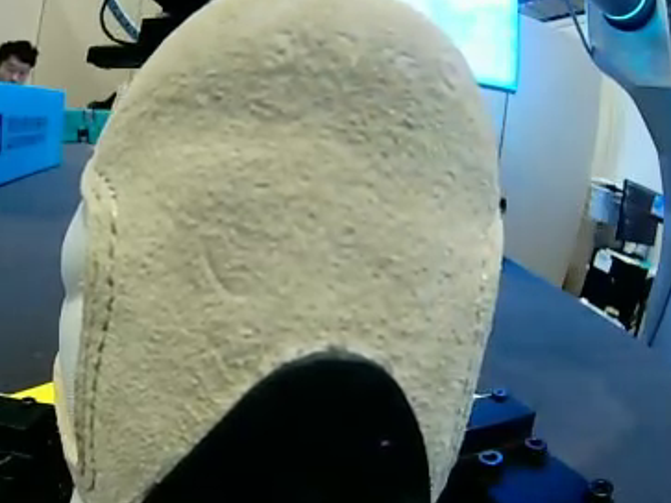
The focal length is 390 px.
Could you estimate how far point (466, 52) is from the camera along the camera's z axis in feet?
4.73

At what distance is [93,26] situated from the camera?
6.183 feet

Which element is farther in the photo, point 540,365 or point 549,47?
point 549,47

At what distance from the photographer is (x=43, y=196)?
35.3 centimetres

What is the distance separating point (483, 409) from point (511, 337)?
0.588ft

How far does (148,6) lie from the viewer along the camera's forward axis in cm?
190.7

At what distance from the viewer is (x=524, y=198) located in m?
2.39

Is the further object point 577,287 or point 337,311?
point 577,287

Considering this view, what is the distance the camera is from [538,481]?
0.203ft

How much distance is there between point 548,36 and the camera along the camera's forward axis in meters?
2.09

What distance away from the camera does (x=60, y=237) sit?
25.5 centimetres

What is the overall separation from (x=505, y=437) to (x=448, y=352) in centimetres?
4.2

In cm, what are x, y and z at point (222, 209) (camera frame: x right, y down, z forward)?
(-1.4, -0.5, 4.6)

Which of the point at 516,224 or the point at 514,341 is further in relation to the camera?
the point at 516,224

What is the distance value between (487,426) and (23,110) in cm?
60.9

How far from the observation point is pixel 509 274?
38.3cm

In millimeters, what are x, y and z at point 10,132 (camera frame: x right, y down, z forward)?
(-422, -157, 366)

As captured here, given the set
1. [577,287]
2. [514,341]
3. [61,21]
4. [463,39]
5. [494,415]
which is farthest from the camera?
[577,287]

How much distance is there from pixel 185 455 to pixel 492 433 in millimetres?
65

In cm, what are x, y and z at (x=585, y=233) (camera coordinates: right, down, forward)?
(188.5, -9.2, 248.3)

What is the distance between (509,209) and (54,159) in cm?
248.0

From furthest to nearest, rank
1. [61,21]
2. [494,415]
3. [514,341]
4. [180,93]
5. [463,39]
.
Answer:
[61,21], [463,39], [514,341], [494,415], [180,93]

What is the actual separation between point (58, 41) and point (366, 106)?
2.94 meters
